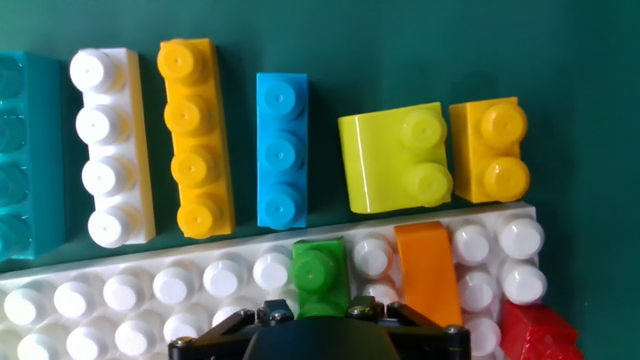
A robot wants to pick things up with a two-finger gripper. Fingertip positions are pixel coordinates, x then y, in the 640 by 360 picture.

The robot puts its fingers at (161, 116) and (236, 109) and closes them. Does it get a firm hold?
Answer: Yes

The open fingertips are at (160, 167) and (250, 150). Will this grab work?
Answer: Yes

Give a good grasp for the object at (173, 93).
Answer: [[163, 142], [241, 136]]

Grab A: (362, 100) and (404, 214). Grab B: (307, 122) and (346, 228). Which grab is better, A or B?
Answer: A

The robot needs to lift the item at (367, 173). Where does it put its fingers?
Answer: [[397, 98], [405, 213]]

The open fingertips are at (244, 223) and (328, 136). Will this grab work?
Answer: Yes

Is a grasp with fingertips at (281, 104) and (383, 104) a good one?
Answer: No

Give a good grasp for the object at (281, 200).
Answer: [[243, 148], [324, 150]]

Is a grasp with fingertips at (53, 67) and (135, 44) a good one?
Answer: No

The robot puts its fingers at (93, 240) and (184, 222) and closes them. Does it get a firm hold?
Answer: No

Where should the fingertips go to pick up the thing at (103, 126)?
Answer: [[84, 150], [160, 146]]

